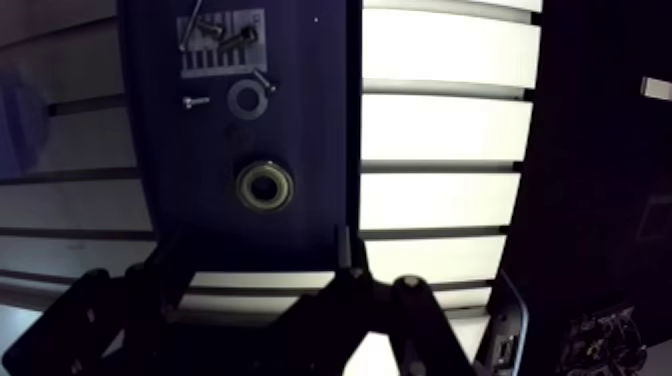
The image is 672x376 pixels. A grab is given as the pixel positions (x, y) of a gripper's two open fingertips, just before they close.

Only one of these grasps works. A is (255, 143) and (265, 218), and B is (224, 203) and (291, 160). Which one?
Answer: A

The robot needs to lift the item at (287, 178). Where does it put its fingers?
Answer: [[261, 141], [268, 220]]

